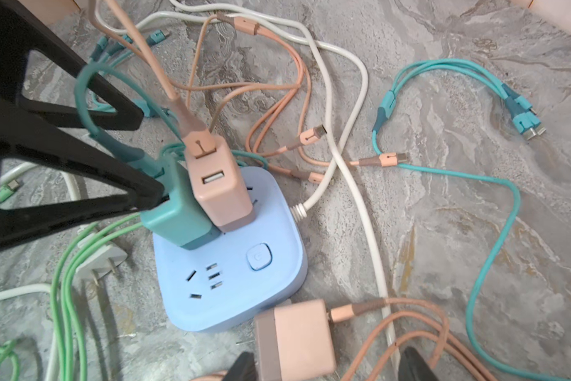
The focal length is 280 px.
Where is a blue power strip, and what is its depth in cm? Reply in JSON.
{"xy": [228, 279], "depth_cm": 17.9}
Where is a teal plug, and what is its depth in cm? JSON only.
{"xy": [178, 220], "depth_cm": 16.0}
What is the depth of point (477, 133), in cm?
24.7
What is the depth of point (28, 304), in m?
0.221
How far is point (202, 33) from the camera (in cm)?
33.0
